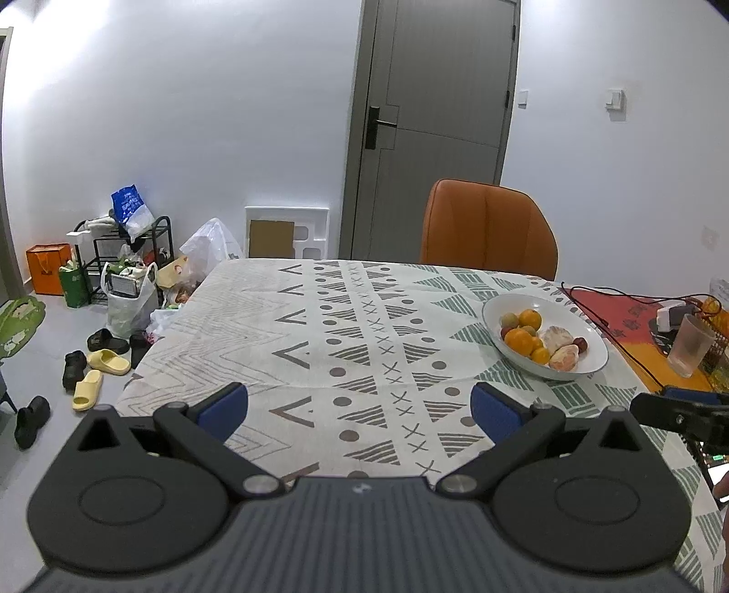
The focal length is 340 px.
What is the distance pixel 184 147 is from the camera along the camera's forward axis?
4.912ft

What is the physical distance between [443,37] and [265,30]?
0.928m

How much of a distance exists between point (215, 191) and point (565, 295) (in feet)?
5.569

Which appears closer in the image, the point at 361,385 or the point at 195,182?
the point at 361,385

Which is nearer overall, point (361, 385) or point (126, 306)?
point (361, 385)

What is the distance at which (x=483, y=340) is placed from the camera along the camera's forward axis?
1.481 feet

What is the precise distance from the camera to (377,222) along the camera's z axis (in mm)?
1826

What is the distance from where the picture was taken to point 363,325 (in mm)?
456

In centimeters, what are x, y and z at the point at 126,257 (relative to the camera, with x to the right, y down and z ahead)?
(-128.6, -26.0, 152.3)

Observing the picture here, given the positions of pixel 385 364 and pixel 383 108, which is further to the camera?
pixel 383 108

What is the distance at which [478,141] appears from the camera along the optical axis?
1645 mm

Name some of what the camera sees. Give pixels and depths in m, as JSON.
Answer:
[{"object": "table", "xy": [319, 319], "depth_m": 0.457}]

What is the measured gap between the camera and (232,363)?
35.8 cm

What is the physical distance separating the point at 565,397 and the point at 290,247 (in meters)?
1.620

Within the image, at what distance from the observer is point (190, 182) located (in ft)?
5.236

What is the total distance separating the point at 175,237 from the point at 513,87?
6.942 feet

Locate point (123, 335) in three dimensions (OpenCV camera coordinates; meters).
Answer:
(-1.229, 0.158, 1.434)

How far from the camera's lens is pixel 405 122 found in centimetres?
157.4
